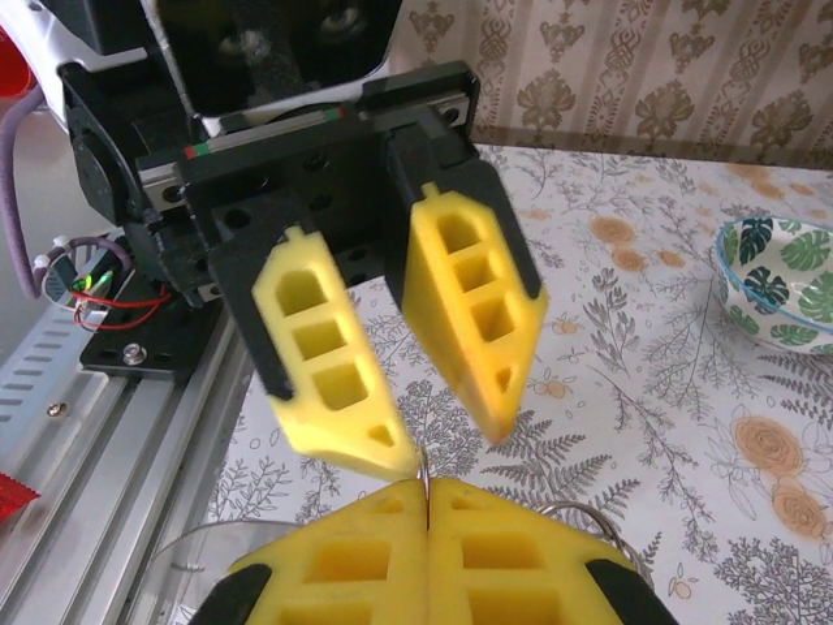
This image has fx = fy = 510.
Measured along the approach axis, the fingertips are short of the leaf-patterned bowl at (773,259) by 30 centimetres.
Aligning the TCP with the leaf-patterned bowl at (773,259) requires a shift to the right.
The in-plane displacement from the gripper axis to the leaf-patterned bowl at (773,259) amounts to 28 centimetres to the right and 6 centimetres down.
